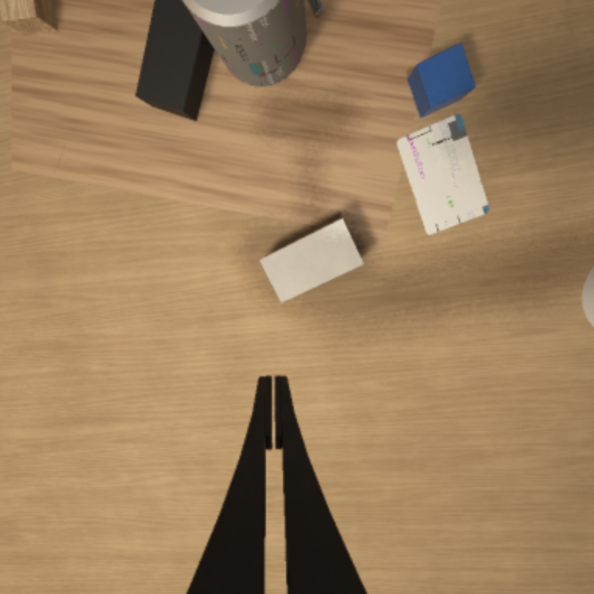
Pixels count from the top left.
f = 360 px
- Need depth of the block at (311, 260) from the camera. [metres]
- 0.305 metres
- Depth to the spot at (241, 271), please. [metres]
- 0.345 metres
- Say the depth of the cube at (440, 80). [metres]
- 0.268 metres
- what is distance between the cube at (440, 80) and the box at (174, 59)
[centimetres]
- 20.4 centimetres
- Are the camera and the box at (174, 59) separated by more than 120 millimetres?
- Yes
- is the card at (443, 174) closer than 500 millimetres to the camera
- Yes
